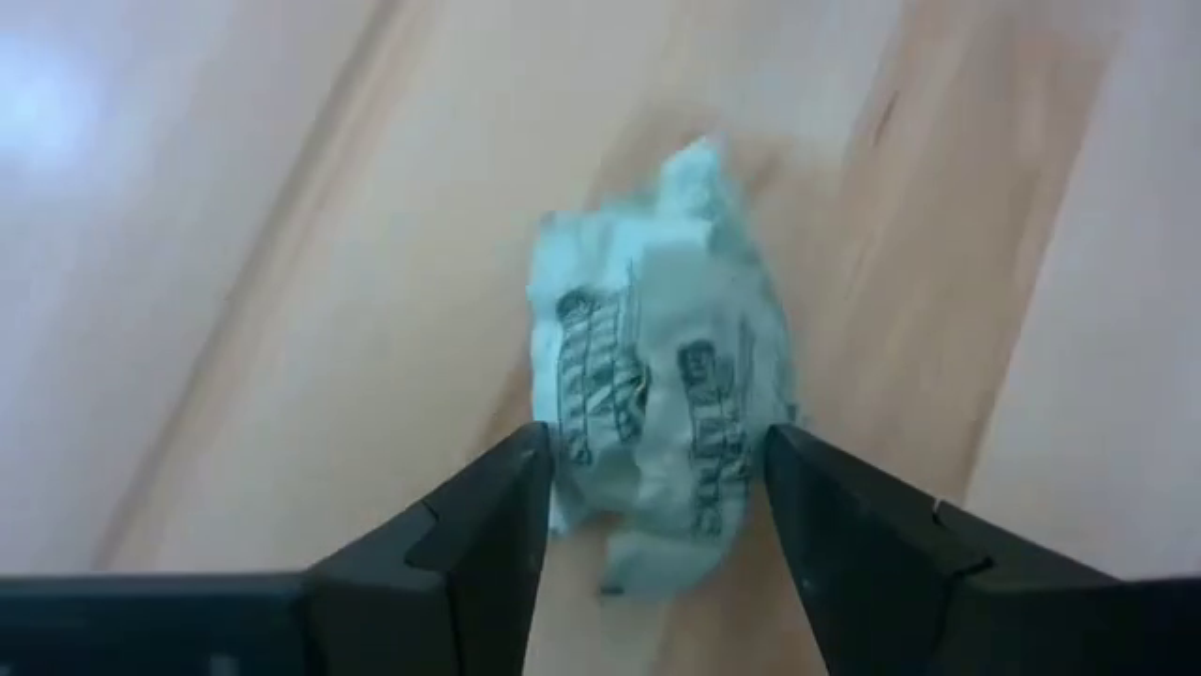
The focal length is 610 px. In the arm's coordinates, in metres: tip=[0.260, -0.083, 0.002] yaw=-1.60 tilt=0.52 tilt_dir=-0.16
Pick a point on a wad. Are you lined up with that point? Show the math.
Wad: pixel (562, 460)
Going straight down, the gripper lands at: (661, 449)
Gap right in the picture ≈ -0.018 m
Gap up in the picture ≈ -0.002 m
Picture right, in the arm's axes = (cos(yaw), sin(yaw)) = (cos(-1.60), sin(-1.60)) = (-0.029, -1.000)
Picture up, in the arm's axes = (-sin(yaw), cos(yaw)) = (1.000, -0.029)
Move = gap right × picture right + gap up × picture up = -0.018 × (-0.029, -1.000) + (-0.002) × (1.000, -0.029) = (-0.001, 0.018) m
Target = tip + move = (0.260, -0.083) + (-0.001, 0.018) = (0.259, -0.065) m
Length of the move = √((-0.001)² + 0.018²) = 0.018 m
Lined up (within 0.02 m)? 0.018 < 0.02, so yes
